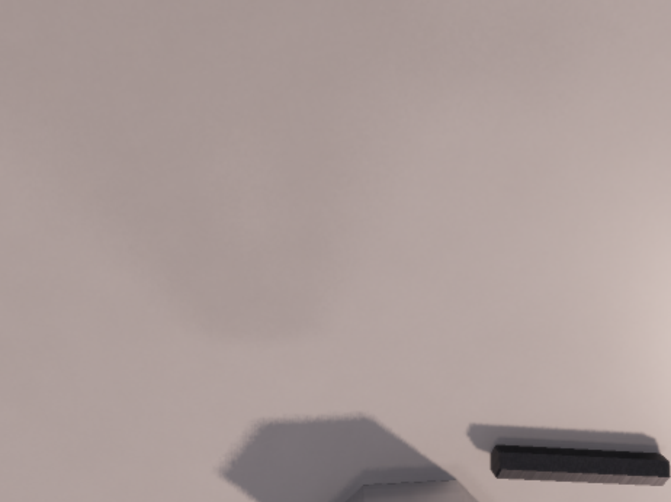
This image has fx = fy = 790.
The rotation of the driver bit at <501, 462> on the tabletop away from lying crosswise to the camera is 10 degrees.
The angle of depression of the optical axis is 48 degrees.
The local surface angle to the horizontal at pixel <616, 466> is 60 degrees.
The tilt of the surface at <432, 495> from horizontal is 90 degrees.
